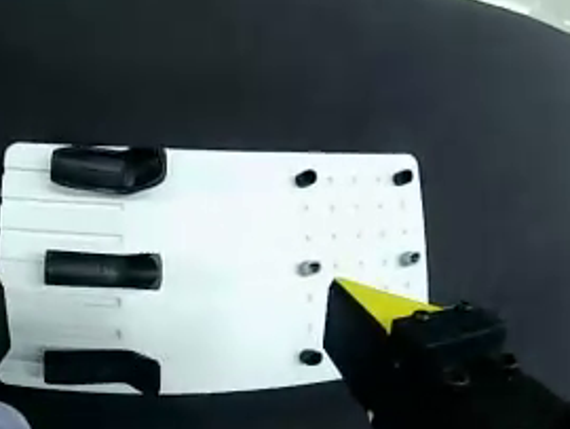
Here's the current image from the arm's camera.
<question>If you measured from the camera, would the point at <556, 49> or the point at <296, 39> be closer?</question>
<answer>Looks like the point at <296, 39>.</answer>
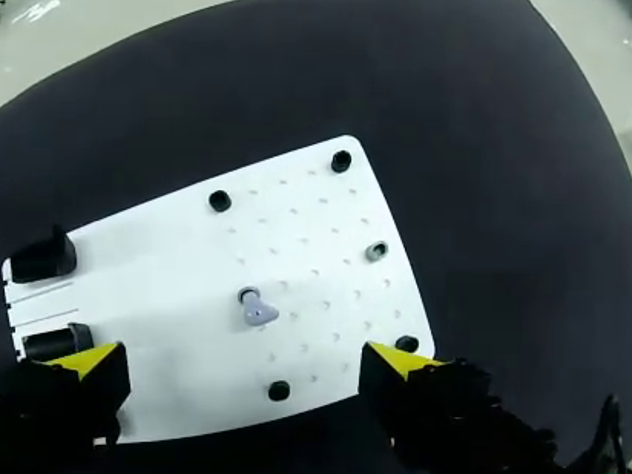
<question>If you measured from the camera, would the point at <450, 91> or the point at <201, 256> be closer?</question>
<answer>Looks like the point at <201, 256>.</answer>
